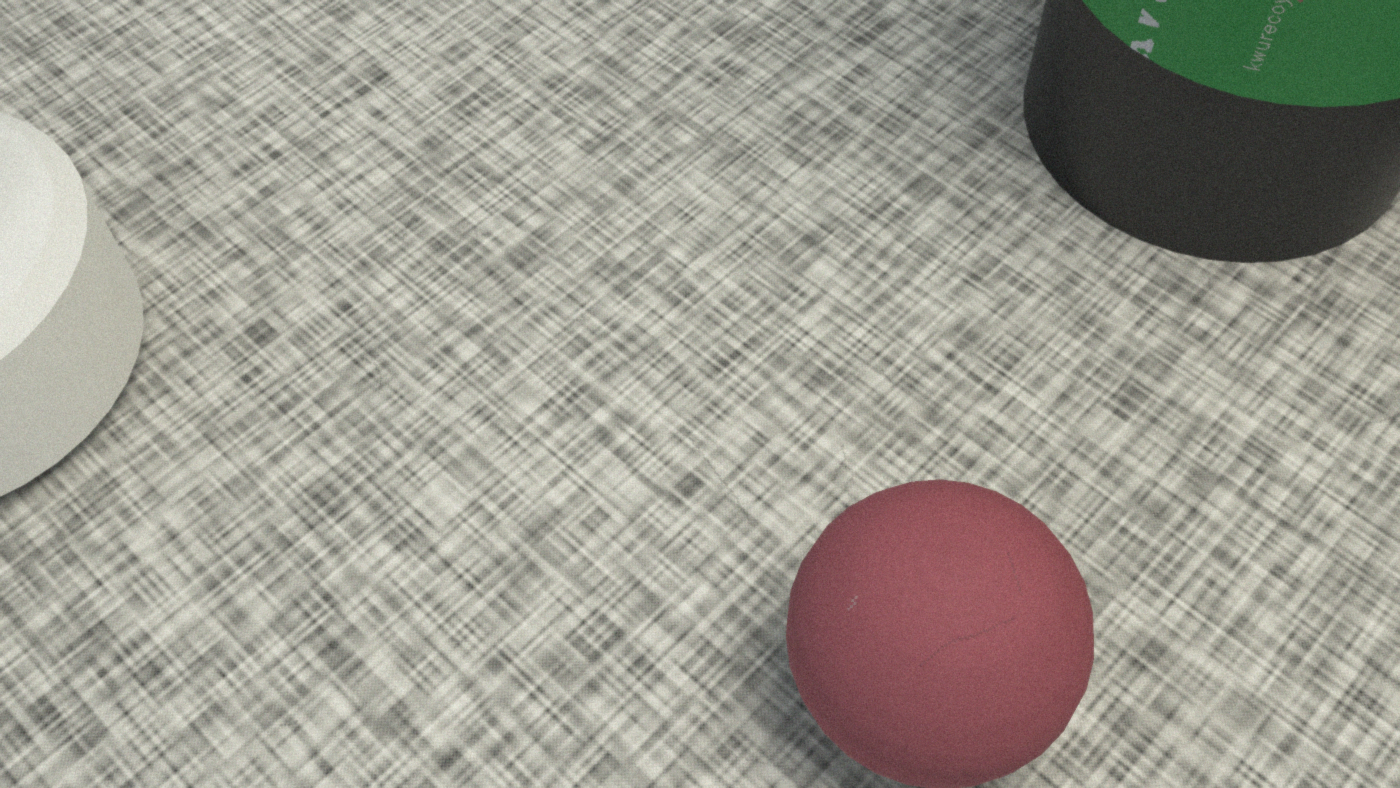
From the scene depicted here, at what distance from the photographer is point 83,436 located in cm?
23.8

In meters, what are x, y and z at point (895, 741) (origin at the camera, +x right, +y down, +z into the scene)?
(0.025, 0.045, 0.181)

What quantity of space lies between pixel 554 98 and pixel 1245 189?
0.136m

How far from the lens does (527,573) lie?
0.746 ft

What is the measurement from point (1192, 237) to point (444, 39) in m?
0.159

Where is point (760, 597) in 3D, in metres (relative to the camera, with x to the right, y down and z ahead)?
(0.010, 0.033, 0.224)

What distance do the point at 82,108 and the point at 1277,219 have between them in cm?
23.7

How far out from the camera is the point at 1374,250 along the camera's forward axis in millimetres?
263

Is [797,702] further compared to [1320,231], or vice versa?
[1320,231]

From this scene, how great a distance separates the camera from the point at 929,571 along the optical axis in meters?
0.179

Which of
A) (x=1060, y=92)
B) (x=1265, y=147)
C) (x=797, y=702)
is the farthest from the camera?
(x=1060, y=92)

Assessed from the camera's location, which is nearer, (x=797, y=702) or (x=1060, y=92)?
(x=797, y=702)

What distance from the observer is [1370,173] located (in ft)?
0.808

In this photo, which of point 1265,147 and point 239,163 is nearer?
point 1265,147

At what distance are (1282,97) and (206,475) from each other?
0.191m

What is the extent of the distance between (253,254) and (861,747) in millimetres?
153

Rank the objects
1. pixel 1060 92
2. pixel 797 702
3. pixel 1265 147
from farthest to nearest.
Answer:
pixel 1060 92
pixel 1265 147
pixel 797 702

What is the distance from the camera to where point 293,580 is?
22.7cm

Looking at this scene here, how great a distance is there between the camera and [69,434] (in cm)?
23.5

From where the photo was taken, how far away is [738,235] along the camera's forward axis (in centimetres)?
26.8

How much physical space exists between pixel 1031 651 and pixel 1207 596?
0.197 feet

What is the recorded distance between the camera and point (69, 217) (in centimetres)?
22.8

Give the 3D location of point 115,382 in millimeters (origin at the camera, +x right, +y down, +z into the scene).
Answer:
(-101, -2, 242)
